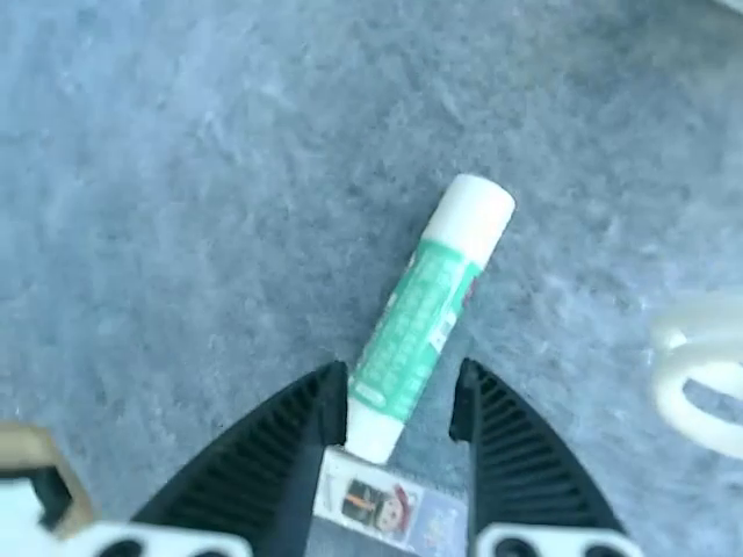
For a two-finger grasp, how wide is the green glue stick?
Approx. 0.019 metres.
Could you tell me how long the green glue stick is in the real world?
Approx. 0.082 metres.
